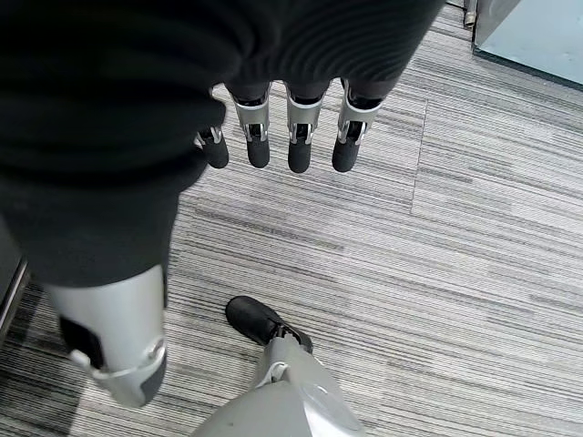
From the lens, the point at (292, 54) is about 0.07 meters away.
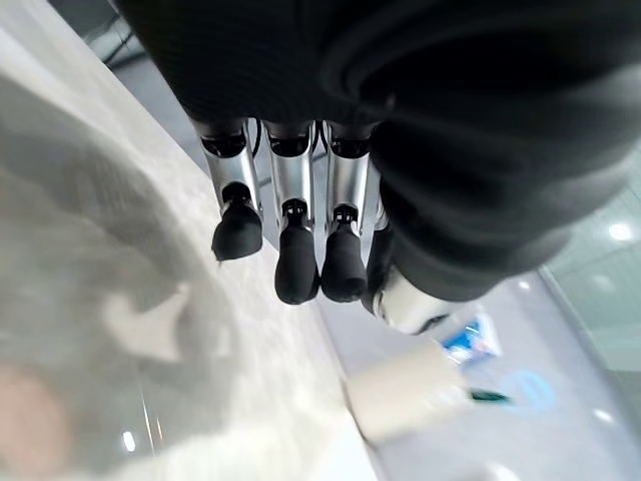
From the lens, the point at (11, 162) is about 0.07 meters away.
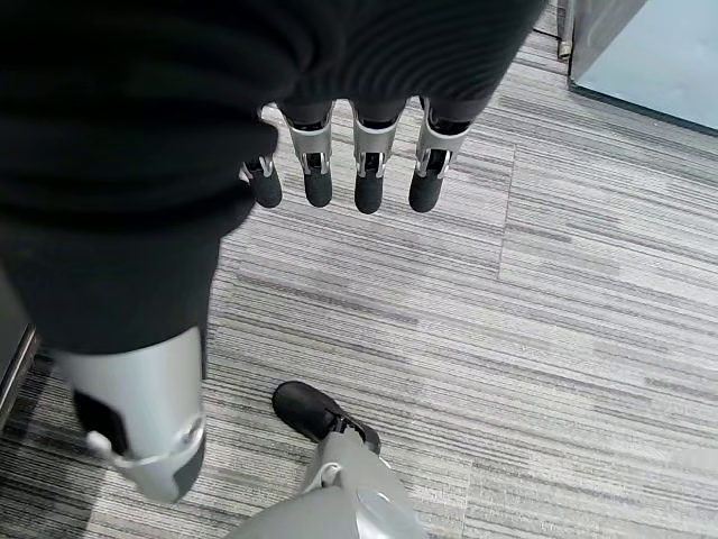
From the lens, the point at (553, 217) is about 0.66 meters away.
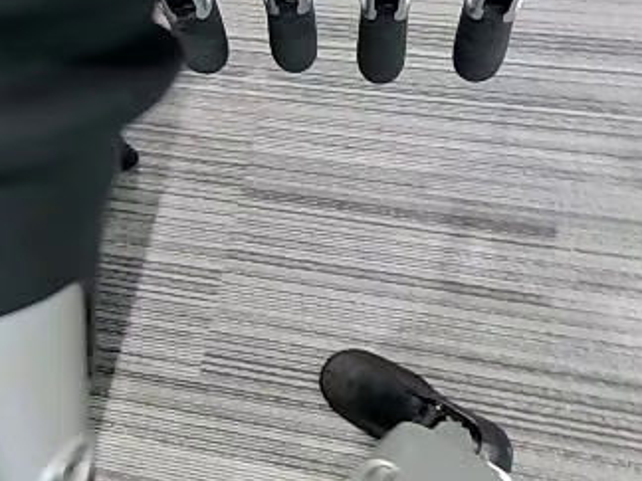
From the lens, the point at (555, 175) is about 0.61 meters away.
